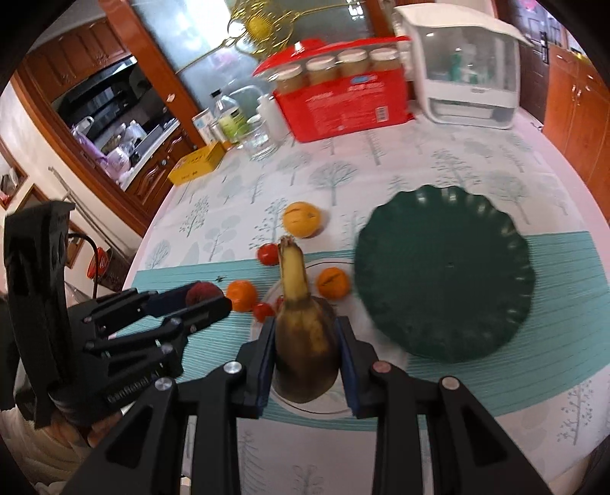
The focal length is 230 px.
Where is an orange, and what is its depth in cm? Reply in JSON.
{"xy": [242, 294], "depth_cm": 29.4}
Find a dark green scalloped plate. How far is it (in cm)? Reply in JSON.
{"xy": [445, 277], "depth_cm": 24.2}
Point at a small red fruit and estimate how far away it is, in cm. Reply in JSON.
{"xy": [267, 253], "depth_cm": 32.9}
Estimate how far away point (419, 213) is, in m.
0.292
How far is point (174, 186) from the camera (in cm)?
66.3
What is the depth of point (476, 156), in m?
0.325
